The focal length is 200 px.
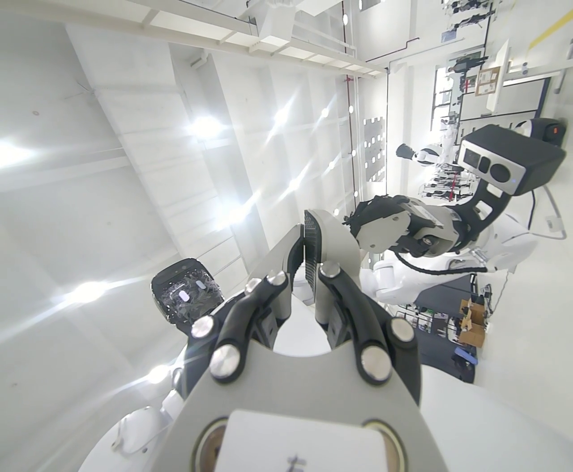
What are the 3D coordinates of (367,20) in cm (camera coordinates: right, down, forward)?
(170.9, -534.8, 531.7)

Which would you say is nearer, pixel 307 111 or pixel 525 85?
pixel 525 85

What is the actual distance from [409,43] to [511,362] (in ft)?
22.403

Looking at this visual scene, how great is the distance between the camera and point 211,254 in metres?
5.015

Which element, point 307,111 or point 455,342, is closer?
point 455,342

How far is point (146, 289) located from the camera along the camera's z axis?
12.645 feet

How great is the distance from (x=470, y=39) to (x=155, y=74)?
656.8cm

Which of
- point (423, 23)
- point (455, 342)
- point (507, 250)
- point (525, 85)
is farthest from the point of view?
point (423, 23)

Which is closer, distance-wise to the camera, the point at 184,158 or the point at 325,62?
the point at 184,158

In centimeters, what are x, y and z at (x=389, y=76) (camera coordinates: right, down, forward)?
(255.6, -432.2, 594.6)

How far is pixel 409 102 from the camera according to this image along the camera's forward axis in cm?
581.9

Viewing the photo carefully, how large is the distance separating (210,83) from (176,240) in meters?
3.350

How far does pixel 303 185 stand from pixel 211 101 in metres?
2.987

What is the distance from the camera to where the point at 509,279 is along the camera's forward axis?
2.718m

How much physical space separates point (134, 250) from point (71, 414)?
2.786 metres

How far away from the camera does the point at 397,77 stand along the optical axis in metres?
5.812

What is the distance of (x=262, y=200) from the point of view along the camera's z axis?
5.121 meters

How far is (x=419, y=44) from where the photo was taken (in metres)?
5.027

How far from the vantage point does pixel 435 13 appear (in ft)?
14.916

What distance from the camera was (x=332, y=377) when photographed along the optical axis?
5.4cm

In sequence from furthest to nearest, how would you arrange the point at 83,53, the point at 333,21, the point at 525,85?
the point at 333,21, the point at 83,53, the point at 525,85

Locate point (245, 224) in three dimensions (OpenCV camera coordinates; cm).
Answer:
(-153.9, 10.2, 529.6)

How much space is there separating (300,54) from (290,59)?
0.277 m
